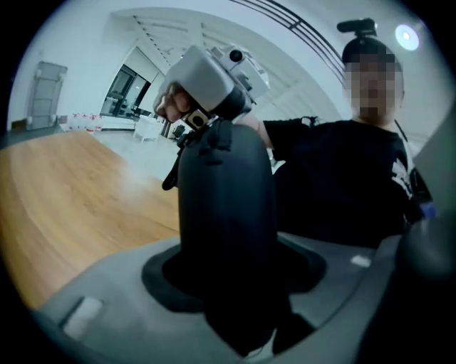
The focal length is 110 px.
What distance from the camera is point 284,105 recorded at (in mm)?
1978

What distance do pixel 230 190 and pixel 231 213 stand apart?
0.015 metres

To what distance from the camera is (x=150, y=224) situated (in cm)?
29.3

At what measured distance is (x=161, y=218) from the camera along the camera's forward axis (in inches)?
13.67

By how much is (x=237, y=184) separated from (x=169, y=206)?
1.521 feet

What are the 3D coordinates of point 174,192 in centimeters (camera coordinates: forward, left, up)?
(51.2, 30.3, -6.8)

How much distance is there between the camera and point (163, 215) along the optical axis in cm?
36.5

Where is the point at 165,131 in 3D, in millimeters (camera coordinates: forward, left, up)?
(4292, 3176, 2264)

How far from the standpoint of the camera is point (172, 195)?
0.491m

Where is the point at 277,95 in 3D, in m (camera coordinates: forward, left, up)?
(1.758, -0.913, 1.747)

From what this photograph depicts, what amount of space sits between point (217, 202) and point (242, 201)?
0.017 meters

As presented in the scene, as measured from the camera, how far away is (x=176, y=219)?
390mm

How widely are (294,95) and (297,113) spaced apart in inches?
21.02

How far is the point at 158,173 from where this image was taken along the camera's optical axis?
7.581ft

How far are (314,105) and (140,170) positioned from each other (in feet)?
8.852

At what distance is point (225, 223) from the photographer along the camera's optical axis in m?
0.068

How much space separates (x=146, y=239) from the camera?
0.247 metres

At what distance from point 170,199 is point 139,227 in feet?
0.677
